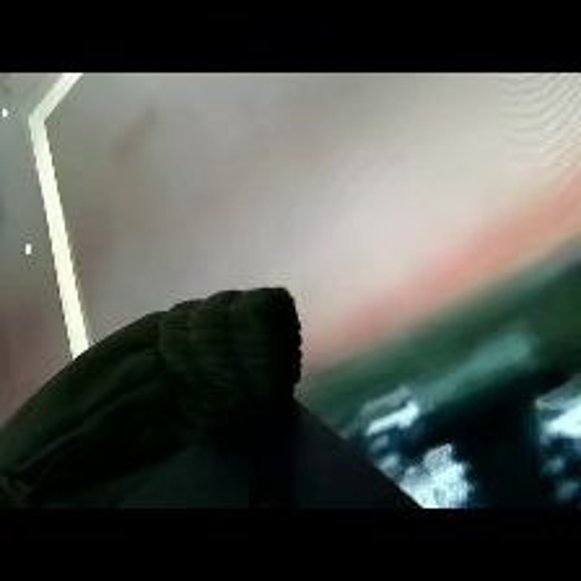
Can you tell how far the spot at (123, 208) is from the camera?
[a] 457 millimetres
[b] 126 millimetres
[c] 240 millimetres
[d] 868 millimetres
a
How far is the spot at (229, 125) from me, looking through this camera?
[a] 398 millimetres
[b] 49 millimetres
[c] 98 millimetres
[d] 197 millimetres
a
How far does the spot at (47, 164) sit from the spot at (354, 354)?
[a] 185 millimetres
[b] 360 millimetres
b
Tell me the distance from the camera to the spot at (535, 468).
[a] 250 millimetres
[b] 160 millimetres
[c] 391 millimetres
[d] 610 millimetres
a
